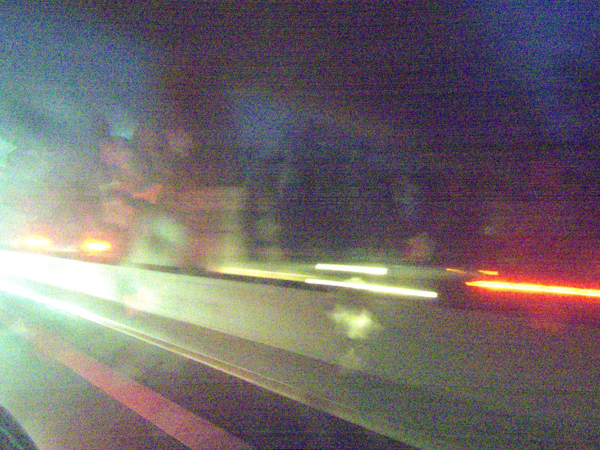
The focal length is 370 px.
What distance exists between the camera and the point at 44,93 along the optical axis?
1.13 metres

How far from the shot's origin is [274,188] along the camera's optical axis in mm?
56550

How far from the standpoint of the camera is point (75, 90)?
49.1 inches

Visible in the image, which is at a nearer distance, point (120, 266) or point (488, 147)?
point (120, 266)

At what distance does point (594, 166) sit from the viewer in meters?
37.8

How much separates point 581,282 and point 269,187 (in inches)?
1846

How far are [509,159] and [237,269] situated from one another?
16.7 metres

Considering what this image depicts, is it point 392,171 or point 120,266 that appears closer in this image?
point 120,266

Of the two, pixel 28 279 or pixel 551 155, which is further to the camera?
pixel 551 155

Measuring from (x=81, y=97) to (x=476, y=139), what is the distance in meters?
18.8

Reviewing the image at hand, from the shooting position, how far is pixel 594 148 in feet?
124

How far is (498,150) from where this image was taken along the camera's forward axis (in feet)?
64.2

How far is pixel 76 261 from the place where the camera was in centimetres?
738

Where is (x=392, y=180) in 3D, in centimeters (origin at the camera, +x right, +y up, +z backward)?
(1047, 492, -4291)

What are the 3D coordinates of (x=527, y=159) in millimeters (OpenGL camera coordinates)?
(13091, 3694, -21868)

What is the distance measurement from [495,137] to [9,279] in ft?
63.1

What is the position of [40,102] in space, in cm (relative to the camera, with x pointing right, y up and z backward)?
(-73, 33, -104)

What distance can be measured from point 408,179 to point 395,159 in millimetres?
4902

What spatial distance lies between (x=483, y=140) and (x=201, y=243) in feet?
146

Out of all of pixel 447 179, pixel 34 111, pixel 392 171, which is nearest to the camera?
pixel 34 111

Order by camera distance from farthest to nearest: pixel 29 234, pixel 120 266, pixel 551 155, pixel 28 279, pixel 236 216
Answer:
pixel 29 234 > pixel 236 216 > pixel 551 155 > pixel 28 279 > pixel 120 266

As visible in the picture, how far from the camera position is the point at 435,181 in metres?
41.5

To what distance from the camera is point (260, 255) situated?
43.4 m
